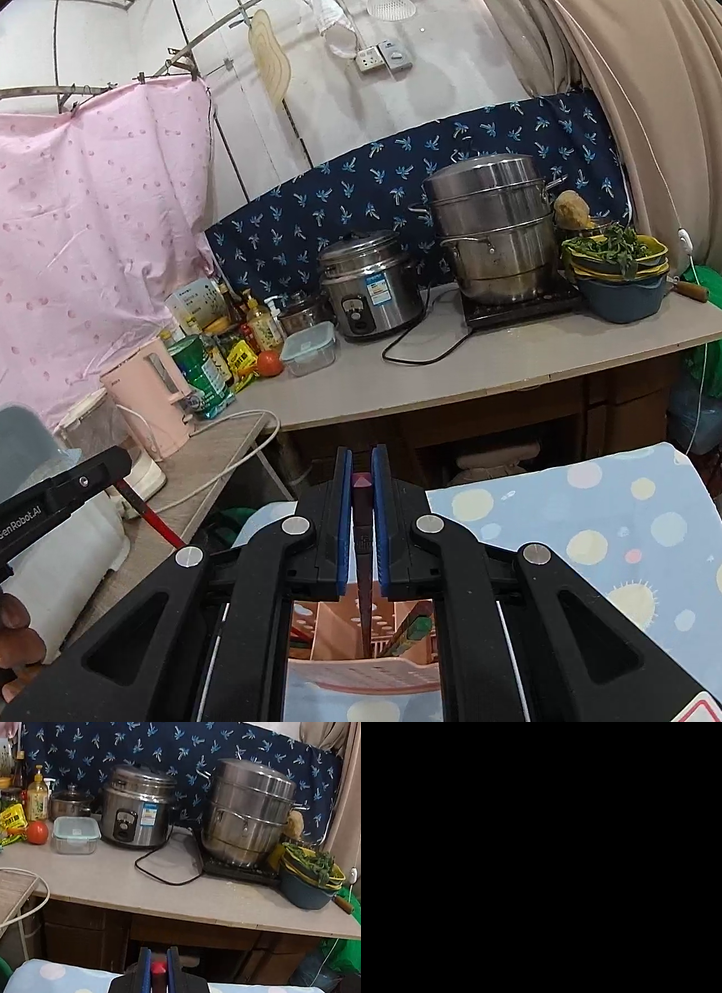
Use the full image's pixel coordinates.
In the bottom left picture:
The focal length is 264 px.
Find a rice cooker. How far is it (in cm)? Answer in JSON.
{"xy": [139, 807], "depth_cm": 79.9}
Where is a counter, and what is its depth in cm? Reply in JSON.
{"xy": [151, 899], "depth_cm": 65.6}
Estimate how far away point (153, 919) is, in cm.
74.7
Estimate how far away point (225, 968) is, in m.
1.030
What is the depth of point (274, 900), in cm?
78.4
